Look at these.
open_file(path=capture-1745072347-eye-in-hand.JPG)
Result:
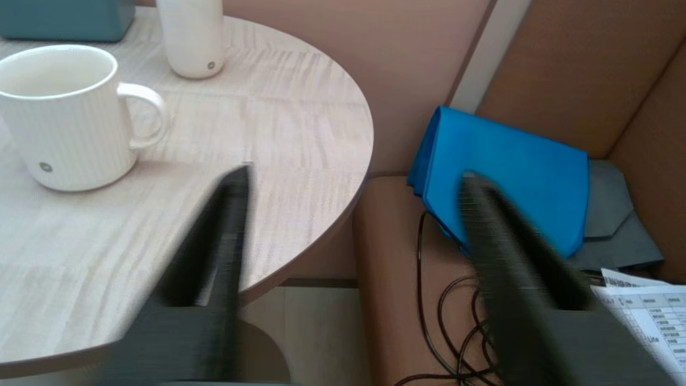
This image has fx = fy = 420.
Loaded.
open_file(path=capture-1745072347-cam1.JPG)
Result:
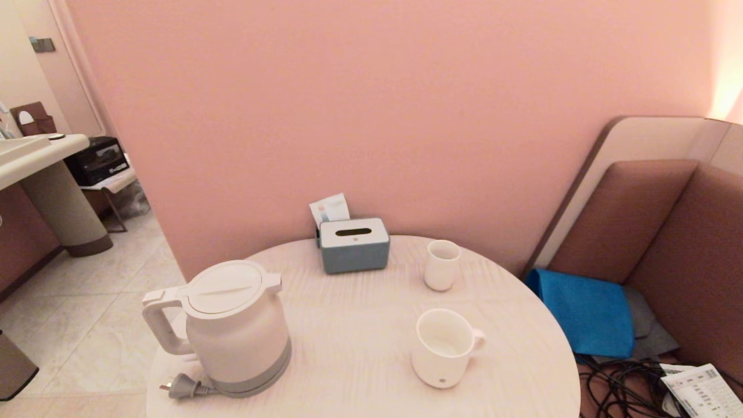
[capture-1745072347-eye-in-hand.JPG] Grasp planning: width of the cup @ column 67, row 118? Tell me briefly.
The cup @ column 67, row 118 is roughly 98 millimetres across.
